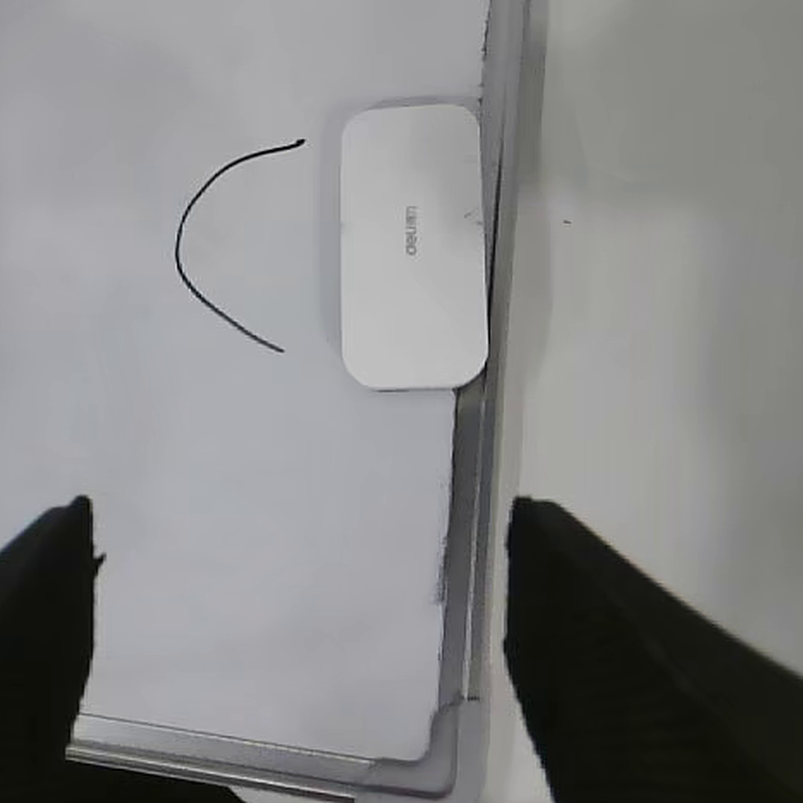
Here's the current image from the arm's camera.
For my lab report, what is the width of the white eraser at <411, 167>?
0.061 m
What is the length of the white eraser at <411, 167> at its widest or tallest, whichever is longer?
0.130 m
